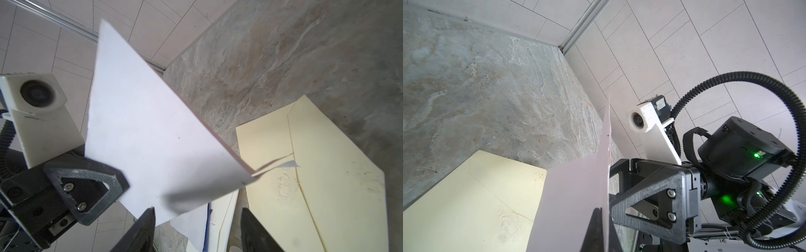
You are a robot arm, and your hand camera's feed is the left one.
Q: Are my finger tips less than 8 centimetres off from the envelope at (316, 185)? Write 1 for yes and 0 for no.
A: 0
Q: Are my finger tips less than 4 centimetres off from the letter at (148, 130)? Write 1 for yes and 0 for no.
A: 0
